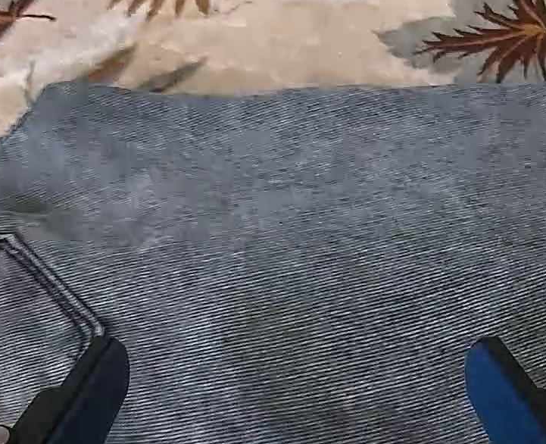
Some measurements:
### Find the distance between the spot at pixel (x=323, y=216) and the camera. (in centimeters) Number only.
17.2

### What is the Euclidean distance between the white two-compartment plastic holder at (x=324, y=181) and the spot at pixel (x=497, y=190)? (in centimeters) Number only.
white two-compartment plastic holder not visible

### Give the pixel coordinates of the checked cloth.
checked cloth not visible

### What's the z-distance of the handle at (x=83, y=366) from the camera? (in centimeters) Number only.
no handle in this image

